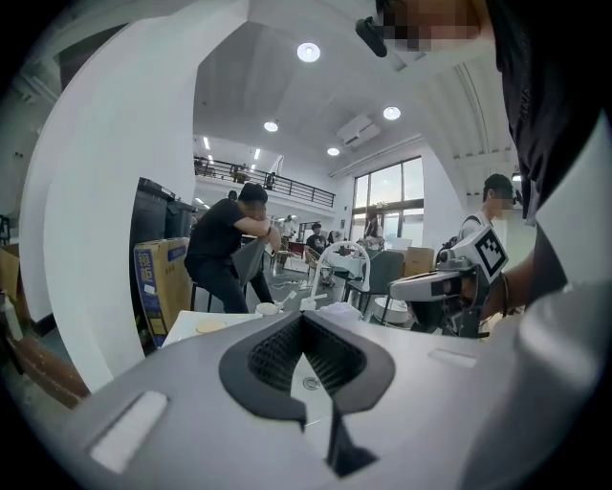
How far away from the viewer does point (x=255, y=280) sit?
1334 millimeters.
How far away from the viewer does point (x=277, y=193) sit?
5924 millimeters.
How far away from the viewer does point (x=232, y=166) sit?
5337 millimeters.
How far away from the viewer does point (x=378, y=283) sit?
1209 millimeters.
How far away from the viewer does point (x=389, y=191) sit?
5134 millimeters.
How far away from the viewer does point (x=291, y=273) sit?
3404 millimeters.
